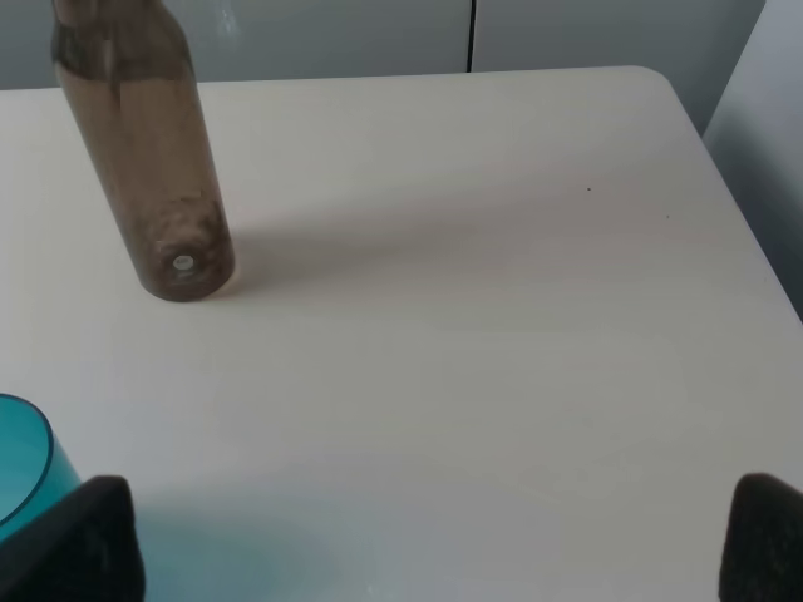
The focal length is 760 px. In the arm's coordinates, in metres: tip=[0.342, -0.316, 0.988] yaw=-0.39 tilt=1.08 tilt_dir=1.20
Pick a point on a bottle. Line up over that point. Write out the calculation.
Bottle: pixel (121, 53)
Going straight down, the gripper lands: below the picture
Gap right in the picture: about -0.125 m
Gap up in the picture: about 0.255 m
Picture right, in the arm's axes = (cos(yaw), sin(yaw)) = (cos(-0.39), sin(-0.39)) = (0.925, -0.380)
Picture up, in the arm's axes = (-sin(yaw), cos(yaw)) = (0.380, 0.925)
Move = gap right * picture right + gap up * picture up = -0.125 * (0.925, -0.380) + 0.255 * (0.380, 0.925) = (-0.019, 0.283) m
Target = tip + move = (0.342, -0.316) + (-0.019, 0.283) = (0.323, -0.033) m
Length of the move = sqrt((-0.019)^2 + 0.283^2) = 0.284 m
Lined up to begin with (within 0.02 m)? 0.284 >= 0.02, so no
